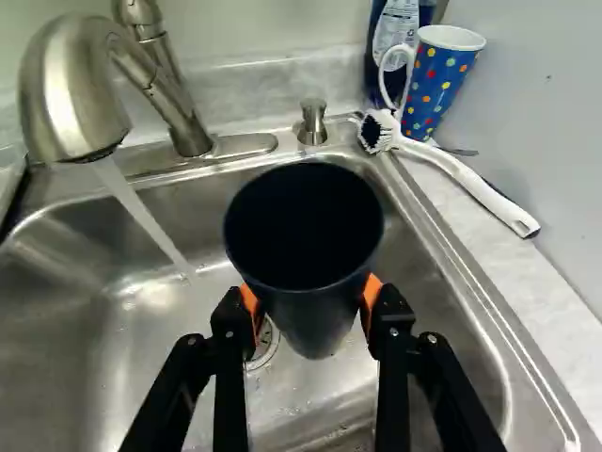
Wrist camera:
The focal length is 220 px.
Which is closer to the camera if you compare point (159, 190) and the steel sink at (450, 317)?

the steel sink at (450, 317)

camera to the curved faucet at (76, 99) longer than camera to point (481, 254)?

no

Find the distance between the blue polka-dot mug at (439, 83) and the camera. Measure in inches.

11.8 inches

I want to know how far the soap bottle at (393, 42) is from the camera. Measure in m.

0.330 metres

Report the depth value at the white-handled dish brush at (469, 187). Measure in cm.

31.9 centimetres

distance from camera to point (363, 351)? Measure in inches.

15.6 inches

